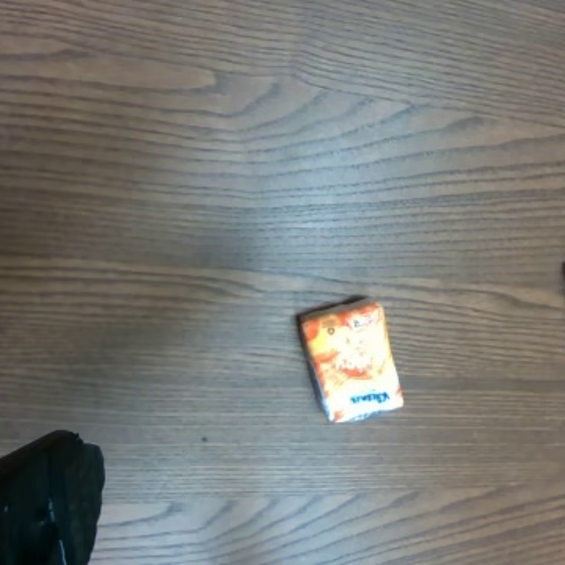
Q1. Check whether the orange packet measures more than 90 mm from side to side. Write 1 for yes and 0 for no.
A1. 0

Q2. Figure out the length of the orange packet.
A2. Probably 77 mm.

Q3. What distance is the orange packet from the camera at?
A3. Looks like 325 mm.

